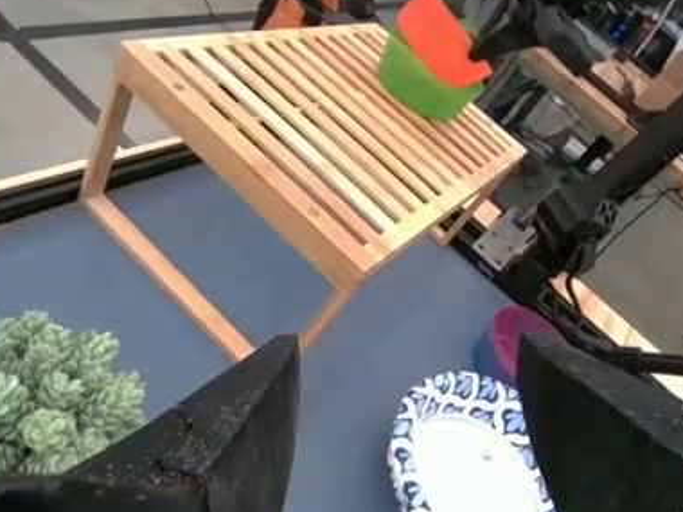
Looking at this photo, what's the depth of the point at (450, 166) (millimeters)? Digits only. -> 594
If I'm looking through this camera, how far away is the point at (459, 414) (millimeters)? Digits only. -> 547
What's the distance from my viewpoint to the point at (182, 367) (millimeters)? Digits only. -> 492
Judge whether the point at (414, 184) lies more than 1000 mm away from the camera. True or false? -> False.
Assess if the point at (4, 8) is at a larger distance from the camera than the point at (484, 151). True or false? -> True.
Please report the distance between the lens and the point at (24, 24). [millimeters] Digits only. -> 2253
